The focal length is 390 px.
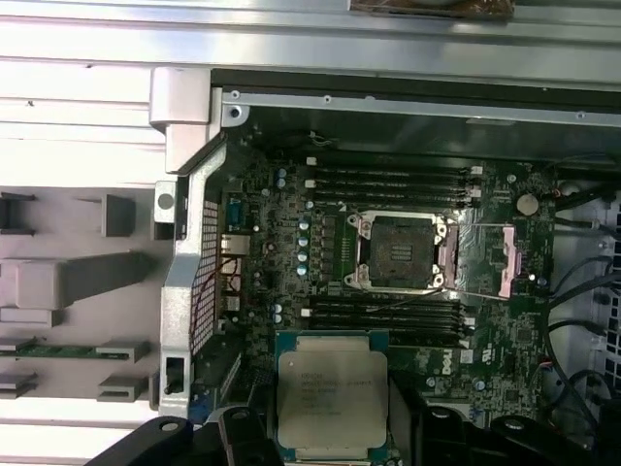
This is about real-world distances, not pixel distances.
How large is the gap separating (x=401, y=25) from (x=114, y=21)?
0.282 metres

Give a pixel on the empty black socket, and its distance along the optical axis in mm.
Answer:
[402,251], 358 mm

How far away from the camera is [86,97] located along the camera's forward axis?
0.376 meters

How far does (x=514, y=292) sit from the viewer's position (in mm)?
361

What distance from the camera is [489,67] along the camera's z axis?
1.232 ft

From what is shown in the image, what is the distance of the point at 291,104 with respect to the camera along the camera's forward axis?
0.208 m

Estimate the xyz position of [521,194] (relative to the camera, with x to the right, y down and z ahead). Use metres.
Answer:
(0.200, -0.041, 0.358)

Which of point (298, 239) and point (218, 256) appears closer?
point (218, 256)

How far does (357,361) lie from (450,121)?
0.179 meters

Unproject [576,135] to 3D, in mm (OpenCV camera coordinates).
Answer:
(180, -69, 255)

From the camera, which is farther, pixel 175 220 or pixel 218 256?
pixel 218 256

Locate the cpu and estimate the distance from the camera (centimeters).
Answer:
(332, 399), 14.9 centimeters

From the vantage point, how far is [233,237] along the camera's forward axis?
1.086 feet

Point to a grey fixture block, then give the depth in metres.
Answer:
[59, 292], 0.236 metres

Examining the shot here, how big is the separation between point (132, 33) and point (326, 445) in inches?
15.90

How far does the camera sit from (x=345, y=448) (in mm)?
150

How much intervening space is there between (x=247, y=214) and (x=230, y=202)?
1.9cm

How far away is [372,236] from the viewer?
1.170 feet

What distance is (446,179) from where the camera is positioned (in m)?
0.356
